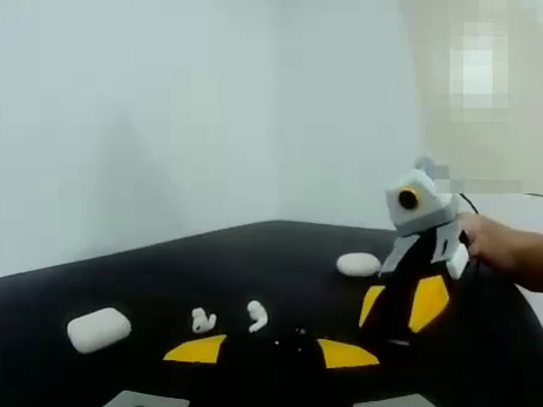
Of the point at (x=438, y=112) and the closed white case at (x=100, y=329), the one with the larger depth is the point at (x=438, y=112).
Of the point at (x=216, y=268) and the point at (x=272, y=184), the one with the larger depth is the point at (x=272, y=184).
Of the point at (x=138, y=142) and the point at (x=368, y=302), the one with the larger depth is the point at (x=138, y=142).
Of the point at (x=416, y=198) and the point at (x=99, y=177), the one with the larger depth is the point at (x=99, y=177).
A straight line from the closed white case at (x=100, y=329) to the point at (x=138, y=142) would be 17.0 inches long.
